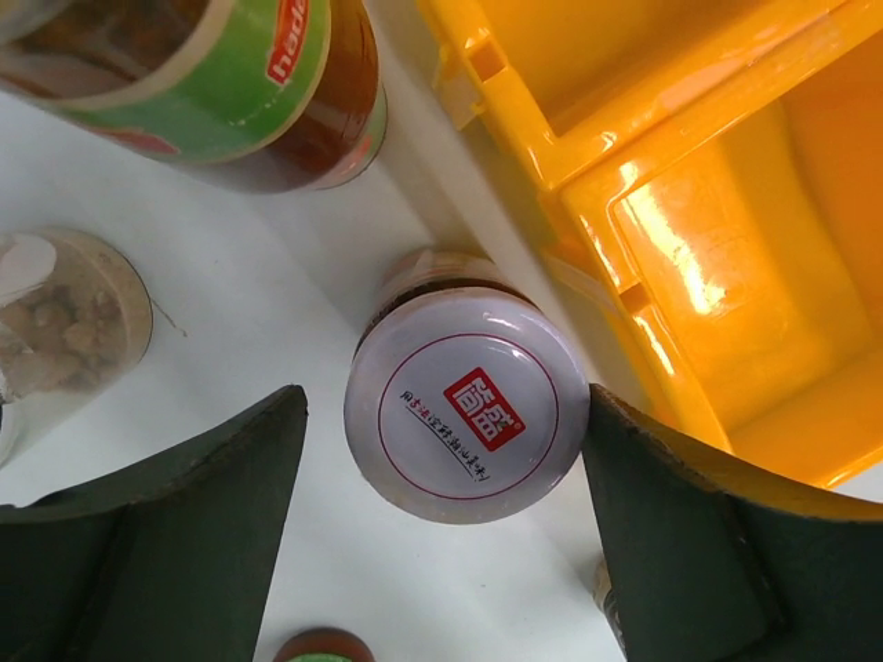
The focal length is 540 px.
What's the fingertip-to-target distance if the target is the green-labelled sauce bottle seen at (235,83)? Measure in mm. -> 102 millimeters
